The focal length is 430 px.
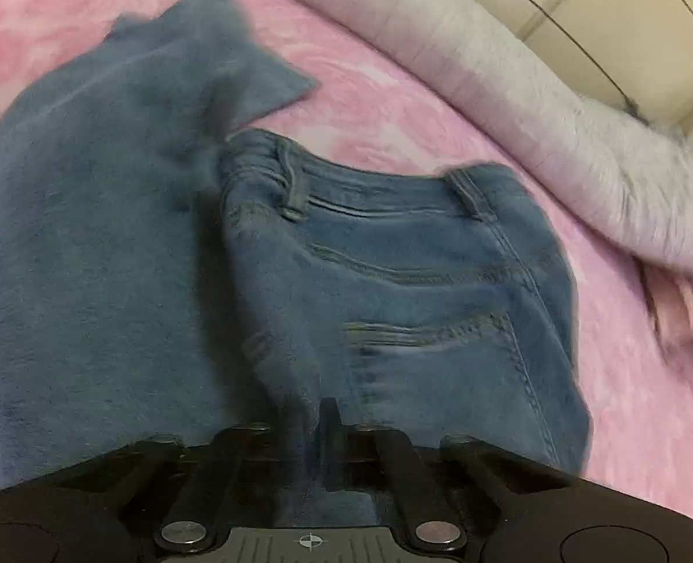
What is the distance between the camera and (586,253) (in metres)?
0.555

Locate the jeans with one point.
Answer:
(369, 280)

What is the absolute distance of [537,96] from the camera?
534 millimetres

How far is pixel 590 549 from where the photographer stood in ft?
0.153

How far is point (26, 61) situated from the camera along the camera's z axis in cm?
21.5

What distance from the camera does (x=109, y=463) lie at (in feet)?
0.216

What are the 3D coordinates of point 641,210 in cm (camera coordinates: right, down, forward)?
(46.2, -11.3, 54.5)

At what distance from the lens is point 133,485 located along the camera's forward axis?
0.059m

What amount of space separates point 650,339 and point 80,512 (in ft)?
2.586

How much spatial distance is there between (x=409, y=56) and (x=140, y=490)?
59.2cm

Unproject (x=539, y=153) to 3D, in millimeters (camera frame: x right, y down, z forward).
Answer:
(278, -182, 546)

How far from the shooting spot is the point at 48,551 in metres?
0.039

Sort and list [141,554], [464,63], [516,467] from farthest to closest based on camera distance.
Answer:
[464,63]
[516,467]
[141,554]

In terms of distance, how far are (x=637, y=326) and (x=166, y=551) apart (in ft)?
2.383

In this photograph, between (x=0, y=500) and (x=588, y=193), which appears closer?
(x=0, y=500)

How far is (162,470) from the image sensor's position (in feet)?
0.222

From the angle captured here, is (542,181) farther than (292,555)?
Yes

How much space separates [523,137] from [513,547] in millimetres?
597
